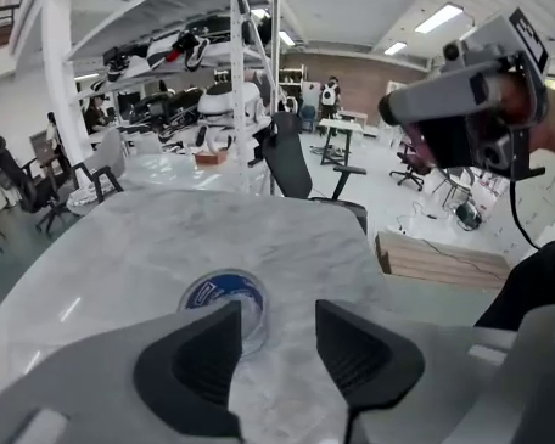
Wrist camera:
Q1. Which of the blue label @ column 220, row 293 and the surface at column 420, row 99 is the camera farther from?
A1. blue label @ column 220, row 293

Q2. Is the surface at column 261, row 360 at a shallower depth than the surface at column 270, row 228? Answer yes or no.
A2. yes

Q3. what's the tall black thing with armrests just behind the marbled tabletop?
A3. an office chair

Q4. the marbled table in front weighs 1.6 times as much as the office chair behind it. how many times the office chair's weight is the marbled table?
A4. the marbled table weighs 1.6 times as much as the office chair.

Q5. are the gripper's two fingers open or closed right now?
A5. open

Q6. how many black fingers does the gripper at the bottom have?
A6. two fingers

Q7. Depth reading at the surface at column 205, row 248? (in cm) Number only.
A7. 30

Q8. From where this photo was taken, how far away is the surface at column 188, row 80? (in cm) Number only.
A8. 457

